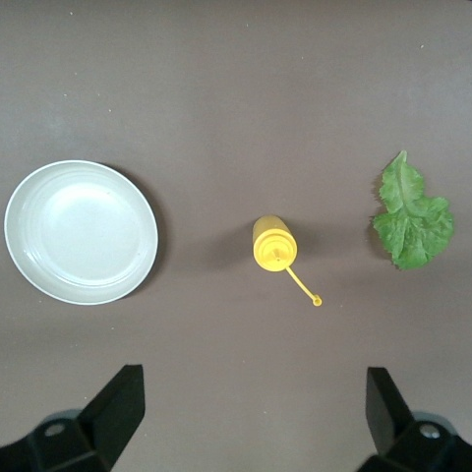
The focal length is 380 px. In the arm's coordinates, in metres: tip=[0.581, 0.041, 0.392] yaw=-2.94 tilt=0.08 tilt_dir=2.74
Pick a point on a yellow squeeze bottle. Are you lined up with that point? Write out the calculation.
Yellow squeeze bottle: at (273, 241)
Spot straight below the gripper: (255, 256)
Gap right in the picture ≈ 0.019 m
Gap up in the picture ≈ 0.017 m
Picture right, in the arm's axes = (cos(yaw), sin(yaw)) = (cos(-2.94), sin(-2.94)) = (-0.980, -0.200)
Picture up, in the arm's axes = (-sin(yaw), cos(yaw)) = (0.200, -0.980)
Move = gap right × picture right + gap up × picture up = 0.019 × (-0.980, -0.200) + 0.017 × (0.200, -0.980) = (-0.015, -0.020) m
Target = tip + move = (0.581, 0.041) + (-0.015, -0.020) = (0.566, 0.021) m
Length of the move = √((-0.015)² + (-0.020)²) = 0.025 m
Lined up (within 0.02 m)? 0.025 ≥ 0.02, so no
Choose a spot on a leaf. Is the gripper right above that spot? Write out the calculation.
Leaf: at (415, 230)
Spot straight below the gripper: (255, 256)
Gap right in the picture ≈ 0.232 m
Gap up in the picture ≈ 0.004 m
Picture right, in the arm's axes = (cos(yaw), sin(yaw)) = (cos(-2.94), sin(-2.94)) = (-0.980, -0.200)
Picture up, in the arm's axes = (-sin(yaw), cos(yaw)) = (0.200, -0.980)
Move = gap right × picture right + gap up × picture up = 0.232 × (-0.980, -0.200) + 0.004 × (0.200, -0.980) = (-0.227, -0.050) m
Target = tip + move = (0.581, 0.041) + (-0.227, -0.050) = (0.354, -0.009) m
Length of the move = √((-0.227)² + (-0.050)²) = 0.232 m
Lined up (within 0.02 m)? 0.232 ≥ 0.02, so no
